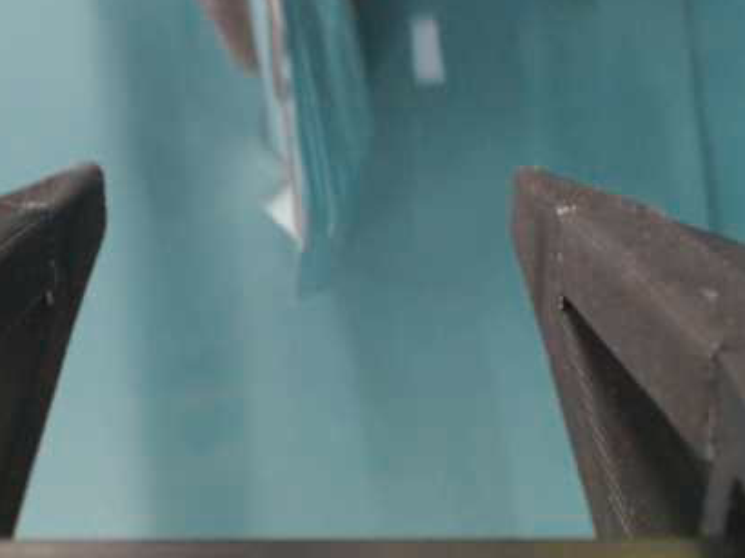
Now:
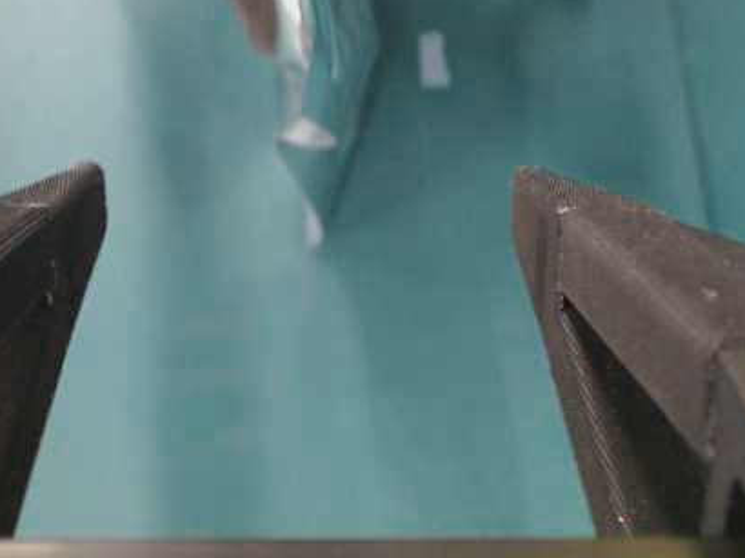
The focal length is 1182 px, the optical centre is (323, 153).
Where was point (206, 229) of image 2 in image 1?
[187, 237]
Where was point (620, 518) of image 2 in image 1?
on the gripper
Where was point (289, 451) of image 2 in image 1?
[277, 464]
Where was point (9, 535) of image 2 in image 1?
on the gripper
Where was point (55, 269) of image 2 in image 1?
on the gripper
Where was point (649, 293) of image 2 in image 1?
on the gripper
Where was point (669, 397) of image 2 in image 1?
on the gripper
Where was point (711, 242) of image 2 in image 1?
on the gripper
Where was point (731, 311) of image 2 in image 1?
on the gripper
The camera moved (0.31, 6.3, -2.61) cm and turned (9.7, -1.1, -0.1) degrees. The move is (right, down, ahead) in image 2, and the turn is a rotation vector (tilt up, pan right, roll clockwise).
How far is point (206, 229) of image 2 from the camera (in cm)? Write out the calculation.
Match in image 1: (187, 237)
Lens distortion: small
Without the rotation = (187, 237) rotated by (-9.7, 1.1, 0.1) degrees = (206, 442)
Disparity in y = 442 - 229 = 213 px
Pixels from centre = 442 - 153 = 289 px
Depth = (focal length * move down - pixels from centre * move ahead) / disparity = (1182 * 6.3 - 289 * (-2.61)) / 213 = (7446.6 - (-754.29)) / 213 = 8200.89 / 213 = 38.5 cm
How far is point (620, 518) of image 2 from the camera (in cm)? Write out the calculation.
Match in image 1: it moves with the camera, so can't triangulate
Depth by eye ≈ 11.6 cm
